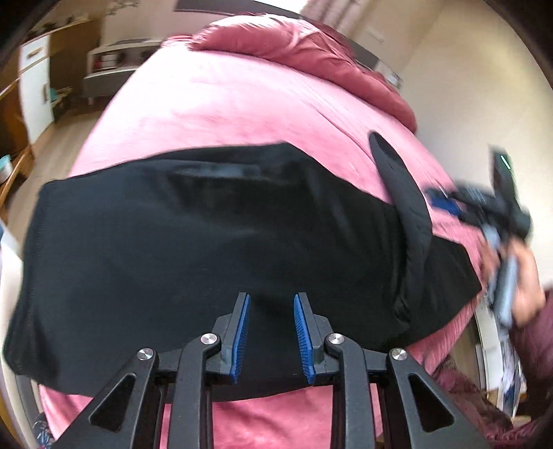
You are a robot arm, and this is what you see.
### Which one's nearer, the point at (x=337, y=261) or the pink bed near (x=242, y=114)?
the point at (x=337, y=261)

